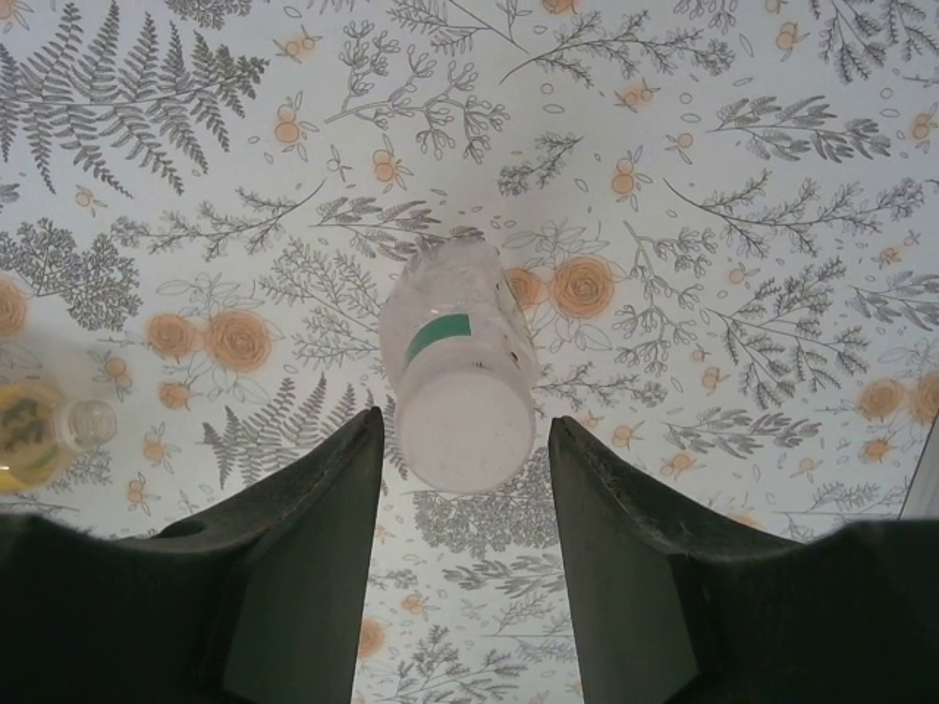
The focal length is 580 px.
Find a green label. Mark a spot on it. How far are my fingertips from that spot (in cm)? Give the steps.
Where the fingertips would meet: at (465, 424), depth ≈ 14.9 cm
Green label: at (451, 326), depth ≈ 19.2 cm
Forward = object depth − fingertip depth = 19.2 − 14.9 = 4.3 cm
Right of the fingertips ≈ -0.5 cm
Down from the fingertips ≈ -2.7 cm
Distance = √(forward² + right² + down²) = √(4.3² + (-0.5)² + (-2.7)²) = 5.1 cm
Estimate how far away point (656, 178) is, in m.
0.339
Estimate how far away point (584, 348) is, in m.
0.369
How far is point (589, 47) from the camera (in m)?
0.318
